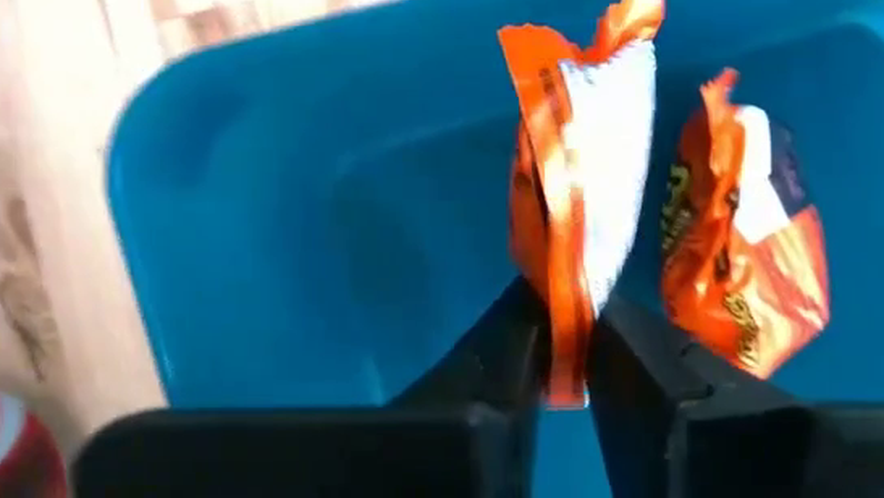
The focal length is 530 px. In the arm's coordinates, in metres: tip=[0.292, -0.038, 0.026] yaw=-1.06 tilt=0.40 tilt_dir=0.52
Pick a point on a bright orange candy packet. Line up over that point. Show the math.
Bright orange candy packet: pixel (579, 159)
Going straight down, the gripper lands at: (555, 279)
Gap right in the image ≈ -0.001 m
Gap up in the image ≈ 0.025 m
Image right, in the arm's axes = (cos(yaw), sin(yaw)) = (cos(-1.06), sin(-1.06)) = (0.489, -0.872)
Image up, in the arm's axes = (-sin(yaw), cos(yaw)) = (0.872, 0.489)
Move = gap right × image right + gap up × image up = -0.001 × (0.489, -0.872) + 0.025 × (0.872, 0.489) = (0.021, 0.013) m
Target = tip + move = (0.292, -0.038) + (0.021, 0.013) = (0.313, -0.025) m
Distance to move = √(0.021² + 0.013²) = 0.025 m
Lined up already (within 0.02 m)? 0.025 ≥ 0.02, so no
